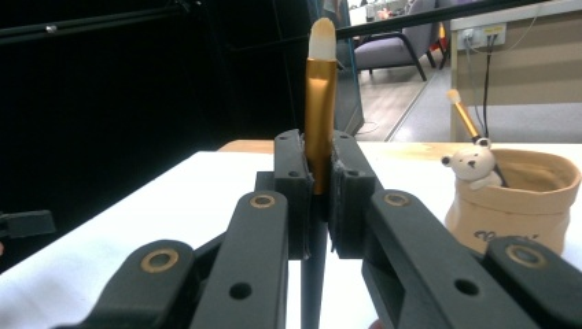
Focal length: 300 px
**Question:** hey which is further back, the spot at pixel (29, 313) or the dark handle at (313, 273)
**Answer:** The spot at pixel (29, 313) sits farther back.

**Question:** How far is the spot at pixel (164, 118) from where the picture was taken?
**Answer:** Depth: 130.8cm.

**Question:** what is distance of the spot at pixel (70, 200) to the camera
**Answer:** It's roughly 101.1cm from the lens.

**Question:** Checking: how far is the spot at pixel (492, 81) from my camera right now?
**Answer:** 128.7cm or so.

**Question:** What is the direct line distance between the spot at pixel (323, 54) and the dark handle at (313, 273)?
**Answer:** Somewhere around 8.1cm.

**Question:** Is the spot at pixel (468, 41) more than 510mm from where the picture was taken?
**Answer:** Yes

